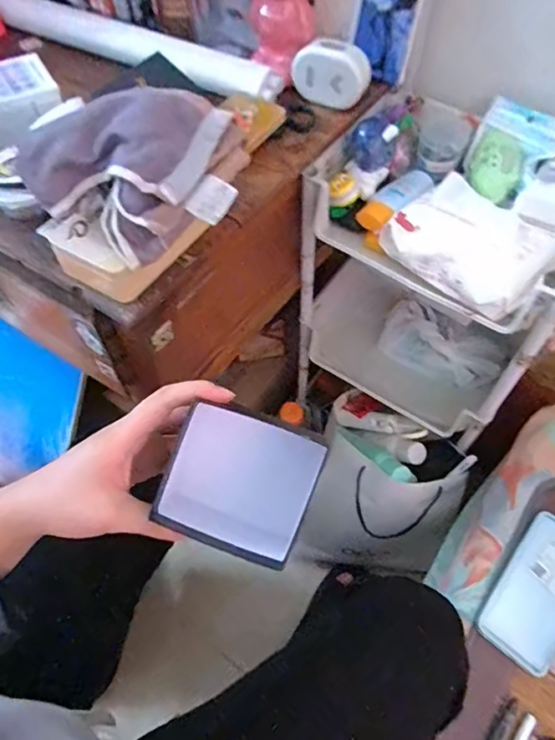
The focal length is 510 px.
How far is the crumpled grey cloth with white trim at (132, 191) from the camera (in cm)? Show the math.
Edges: (51, 219), (228, 110)
Actual size ≈ 15.1 cm
Size in pixels = √((228 − 51)² + (219 − 110)²) = 208 px
Depth = focal length × actual size / size in pixels = 510 × 15.1 / 208 = 37.0 cm
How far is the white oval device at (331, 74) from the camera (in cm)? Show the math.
Edges: (290, 74), (371, 74)
Actual size ≈ 8.4 cm
Size in pixels = 371 − 290 = 81 px
Depth = focal length × actual size / size in pixels = 510 × 8.4 / 81 = 52.9 cm
